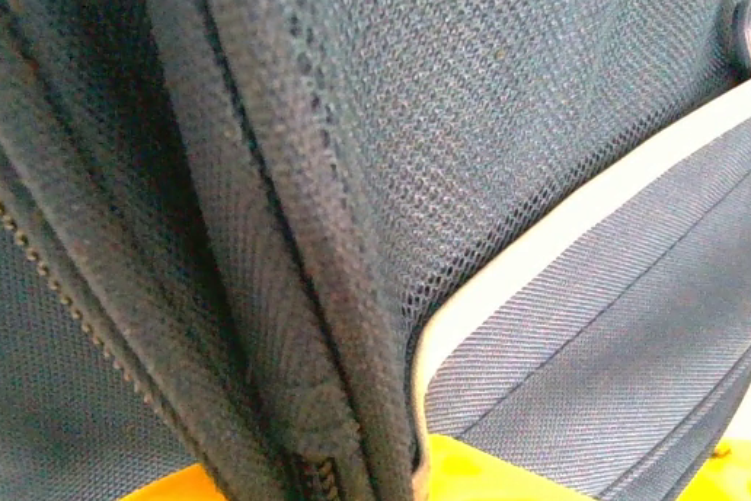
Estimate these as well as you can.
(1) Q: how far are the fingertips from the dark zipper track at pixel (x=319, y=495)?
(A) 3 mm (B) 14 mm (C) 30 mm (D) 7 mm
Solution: (C)
